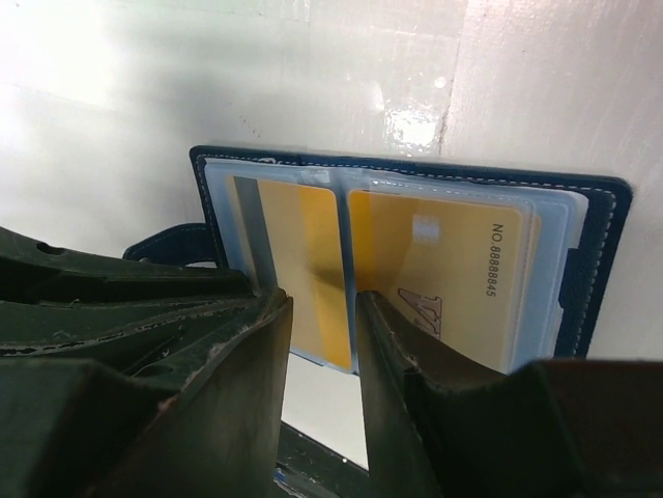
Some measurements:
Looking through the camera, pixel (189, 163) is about 18.4 cm away.
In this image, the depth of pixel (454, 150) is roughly 12.3 cm.
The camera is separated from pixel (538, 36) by 10.0 cm.
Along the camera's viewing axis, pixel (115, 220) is 23.8 cm out.
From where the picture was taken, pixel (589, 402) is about 3.1 cm away.
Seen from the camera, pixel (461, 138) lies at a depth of 12.0 cm.
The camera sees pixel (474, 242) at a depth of 12.3 cm.
